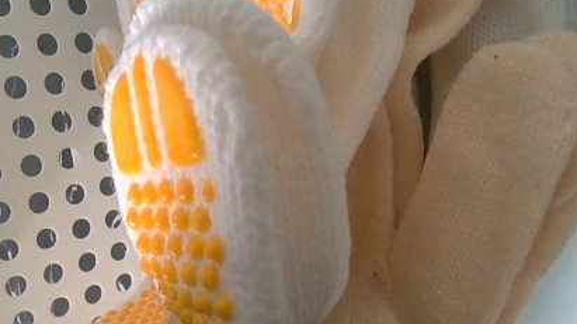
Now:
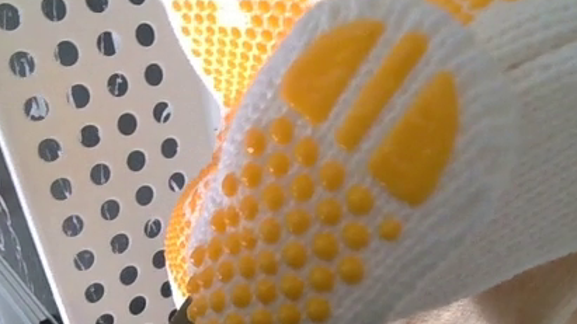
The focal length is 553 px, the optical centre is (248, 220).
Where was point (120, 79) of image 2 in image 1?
[76, 188]
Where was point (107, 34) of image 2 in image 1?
[68, 150]
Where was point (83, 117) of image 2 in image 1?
[41, 221]
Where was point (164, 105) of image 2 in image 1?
[116, 213]
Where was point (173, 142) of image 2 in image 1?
[122, 245]
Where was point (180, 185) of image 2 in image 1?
[127, 285]
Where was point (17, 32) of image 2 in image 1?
out of view
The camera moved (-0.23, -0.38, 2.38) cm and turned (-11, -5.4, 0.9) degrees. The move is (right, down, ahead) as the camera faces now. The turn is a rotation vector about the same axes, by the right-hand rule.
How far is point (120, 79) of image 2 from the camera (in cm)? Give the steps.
In image 1: (76, 188)
Lens distortion: small
Without the rotation = (76, 188) rotated by (11, 5.4, -0.9) degrees = (126, 83)
Parallax in x = 126 − 120 = 6 px, too small to triangulate
Depth ≈ 20.3 cm
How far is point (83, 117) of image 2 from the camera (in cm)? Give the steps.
In image 1: (41, 221)
Lens distortion: small
Without the rotation = (41, 221) rotated by (11, 5.4, -0.9) degrees = (95, 118)
Parallax in x = 95 − 83 = 12 px
Pixels from centre = 95 − 248 = -153 px
Depth = (focal length × move right − pixels from centre × move ahead) / parallax = (553 × (-0.23) − (-153) × 2.38) / 12 = (-127.19 − (-364.14)) / 12 = 236.95 / 12 = 19.7 cm
